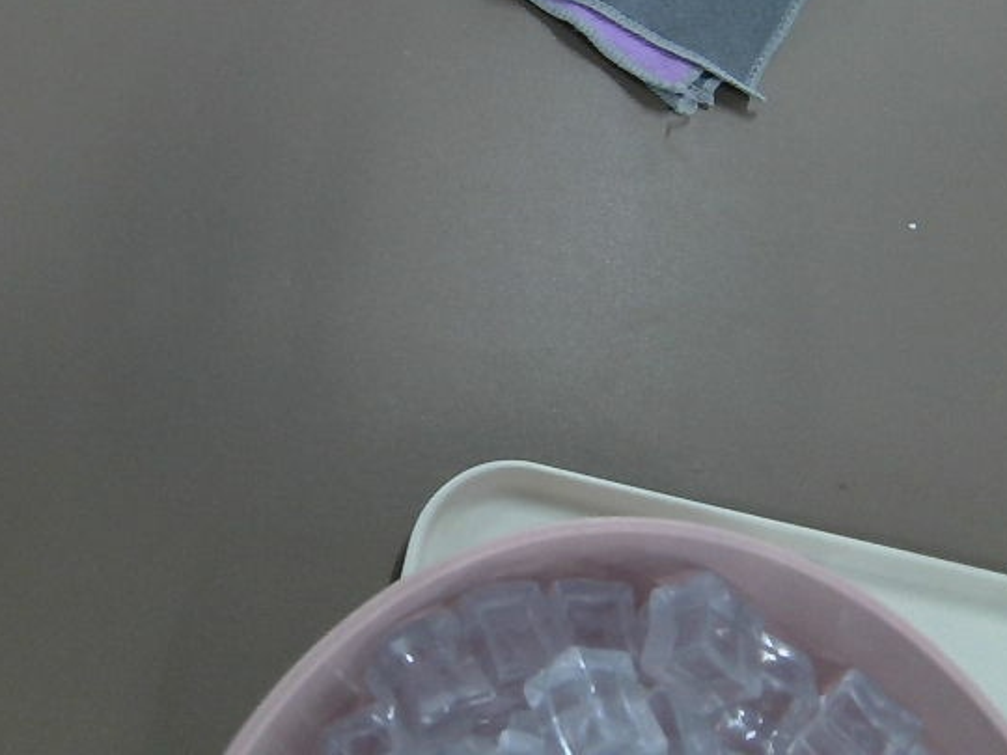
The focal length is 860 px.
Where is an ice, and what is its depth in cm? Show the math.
Location: (703, 632)
Endpoints: (701, 573), (701, 698)
Size in pixels = 698 - 573 = 125 px
Actual size: about 2.9 cm
Distance = focal length * actual size / size in pixels = 860 * 2.9 / 125 = 20.0 cm
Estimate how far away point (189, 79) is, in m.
0.352
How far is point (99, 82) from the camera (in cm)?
34.5
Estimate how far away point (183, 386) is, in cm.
30.1
